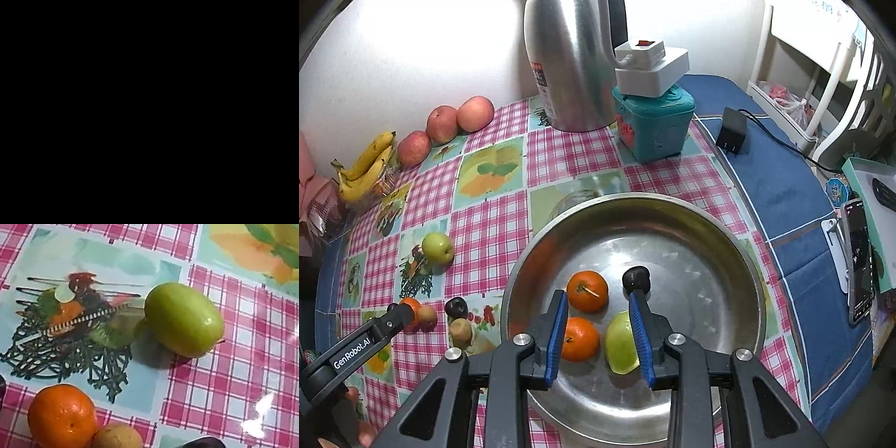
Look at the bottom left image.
> Width of the green apple located at <184, 326> please.
4.8 cm
> Say which is nearer to the lens: the orange located at <63, 420> or the green apple located at <184, 326>.
the orange
